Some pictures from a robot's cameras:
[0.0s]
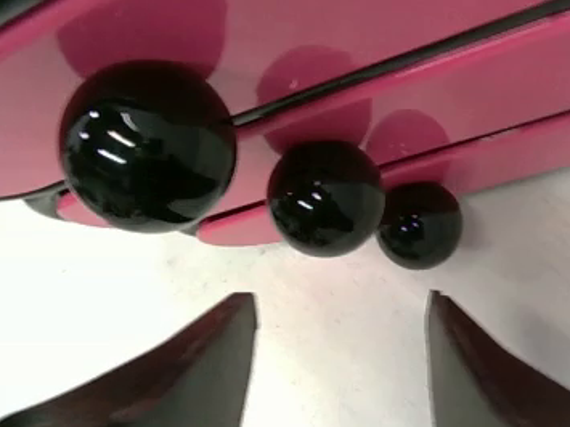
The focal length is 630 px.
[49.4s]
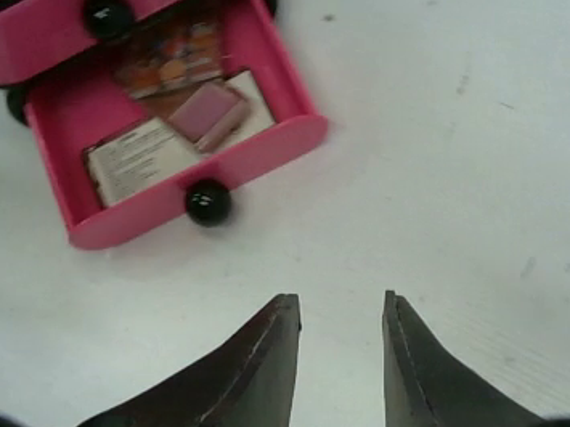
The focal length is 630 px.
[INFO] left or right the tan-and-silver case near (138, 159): left
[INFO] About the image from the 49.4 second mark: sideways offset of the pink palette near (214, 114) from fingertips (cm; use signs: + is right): -9
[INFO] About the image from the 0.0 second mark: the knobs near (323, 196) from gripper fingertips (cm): 3
